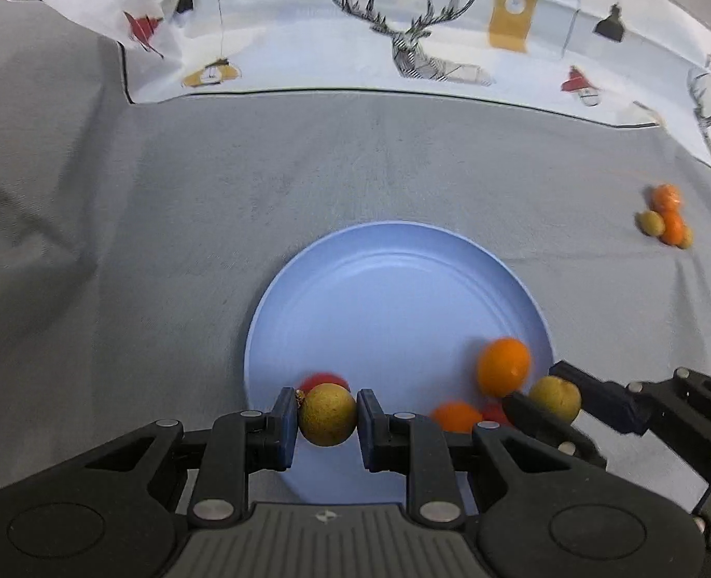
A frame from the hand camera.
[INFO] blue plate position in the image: (392, 289)
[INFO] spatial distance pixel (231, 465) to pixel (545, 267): 284mm
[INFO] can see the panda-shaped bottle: no
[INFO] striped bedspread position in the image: not visible
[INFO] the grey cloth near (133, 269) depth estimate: 247mm
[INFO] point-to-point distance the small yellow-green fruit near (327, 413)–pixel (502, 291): 169mm
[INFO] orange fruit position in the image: (503, 366)
